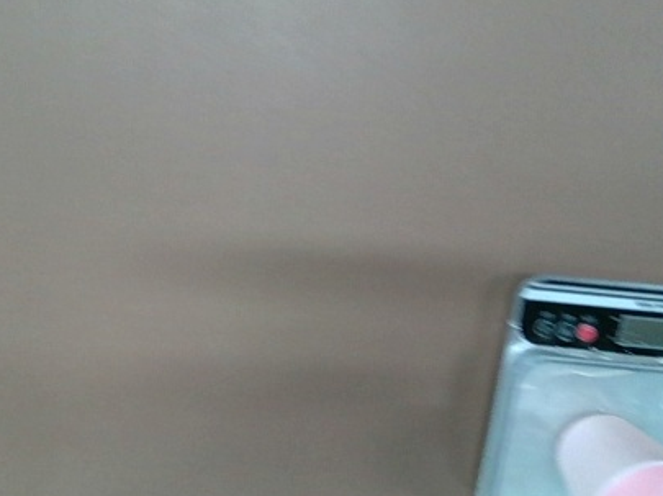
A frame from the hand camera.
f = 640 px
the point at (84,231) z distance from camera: 444 mm
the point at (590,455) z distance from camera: 412 mm
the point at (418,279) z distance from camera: 461 mm
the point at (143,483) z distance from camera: 491 mm
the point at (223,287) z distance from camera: 457 mm
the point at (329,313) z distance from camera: 464 mm
